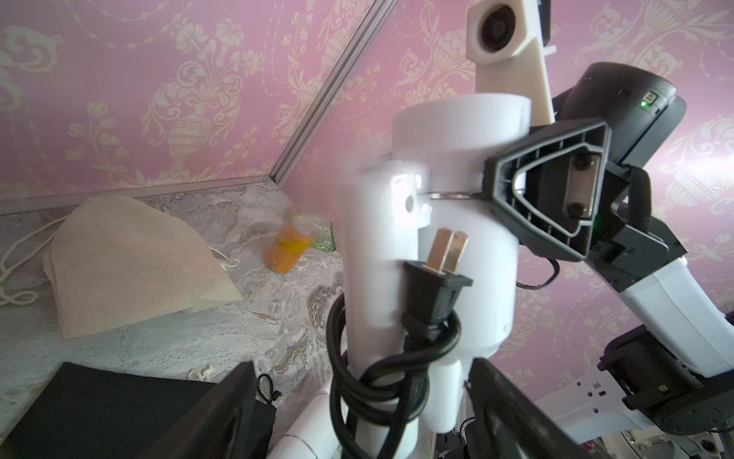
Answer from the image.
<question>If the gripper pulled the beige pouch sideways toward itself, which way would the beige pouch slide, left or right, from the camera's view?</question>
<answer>Right.</answer>
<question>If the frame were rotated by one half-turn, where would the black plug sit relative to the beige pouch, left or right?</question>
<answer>Left.</answer>
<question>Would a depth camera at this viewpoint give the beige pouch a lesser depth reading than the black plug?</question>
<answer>No.</answer>
